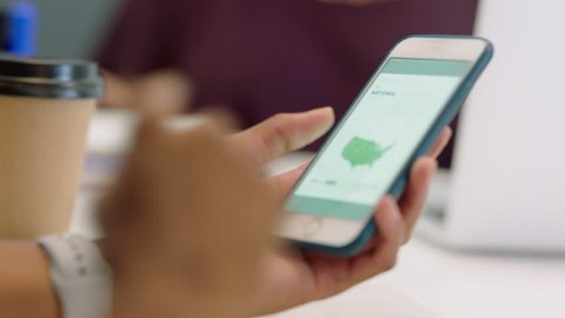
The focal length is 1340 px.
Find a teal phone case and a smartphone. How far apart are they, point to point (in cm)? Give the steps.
Teal phone case: pixel (419, 151), depth ≈ 64.5 cm
Smartphone: pixel (381, 141), depth ≈ 67.3 cm
Difference in the image plane ≈ 1.7 cm
Depth difference = 67.3 - 64.5 = 2.8 cm
Distance = √(difference in the image plane² + depth difference²) = √(1.7² + 2.8²) = 3.3 cm
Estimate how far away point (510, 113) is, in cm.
80.2
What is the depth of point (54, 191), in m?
0.742
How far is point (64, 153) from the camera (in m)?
0.735
